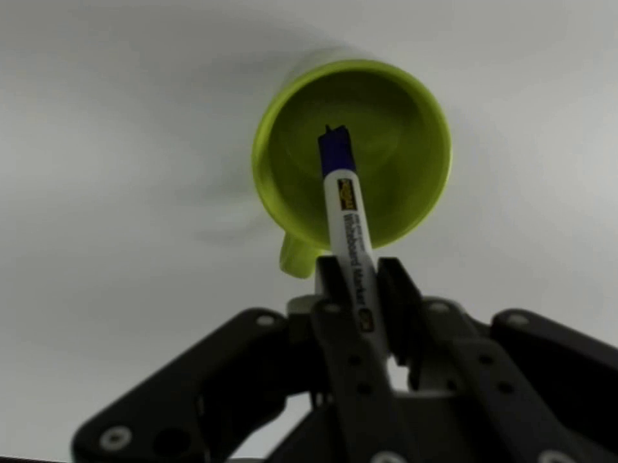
Estimate the real-world distance between the blue marker at (349, 219) and the mug at (402, 187). Report lengths in cm. Answer: 8.6
Any idea how far point (489, 350) is from point (128, 444) in cm? Answer: 7.5
Determine whether the blue marker at (349, 219) is located at a distance greater than 7.7 cm from the camera. Answer: yes
Give me the depth of the mug at (402, 187). Report lengths in cm. Answer: 25.9
Can you tell if point (335, 102) is more than 20 cm away from the camera? Answer: yes
